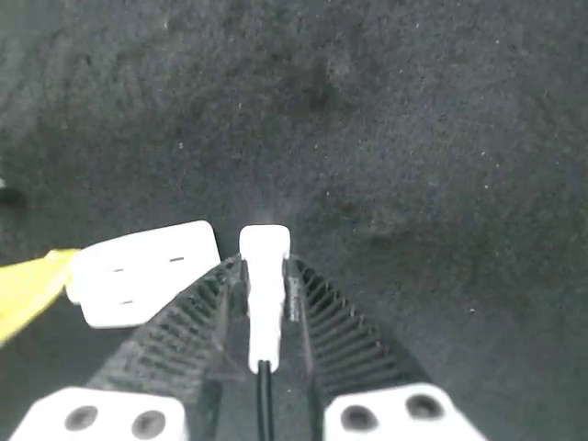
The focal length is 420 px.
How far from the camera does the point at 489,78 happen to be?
0.150 m

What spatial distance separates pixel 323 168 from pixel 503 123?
0.067 m

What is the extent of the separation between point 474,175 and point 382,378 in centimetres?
9.9

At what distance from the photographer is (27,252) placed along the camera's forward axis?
0.160 m

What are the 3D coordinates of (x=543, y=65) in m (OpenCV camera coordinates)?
(0.091, -0.053, 0.149)

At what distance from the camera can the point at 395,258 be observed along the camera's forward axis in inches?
6.27

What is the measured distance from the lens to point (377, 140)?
15.3cm

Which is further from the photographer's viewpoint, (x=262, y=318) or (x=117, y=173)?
(x=117, y=173)

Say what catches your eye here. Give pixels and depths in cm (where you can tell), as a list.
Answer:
- white plug (265, 277)
- white two-socket outlet block (142, 270): 15.5 cm

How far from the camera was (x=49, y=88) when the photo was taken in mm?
151

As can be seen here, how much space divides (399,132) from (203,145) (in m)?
0.072

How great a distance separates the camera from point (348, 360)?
87 millimetres

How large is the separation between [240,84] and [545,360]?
159mm

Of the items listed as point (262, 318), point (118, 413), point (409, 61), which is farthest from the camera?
point (409, 61)

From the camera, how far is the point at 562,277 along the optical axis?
0.160 metres

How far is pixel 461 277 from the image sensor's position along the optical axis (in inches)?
6.31

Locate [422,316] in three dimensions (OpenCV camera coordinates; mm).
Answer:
(52, 40, 163)
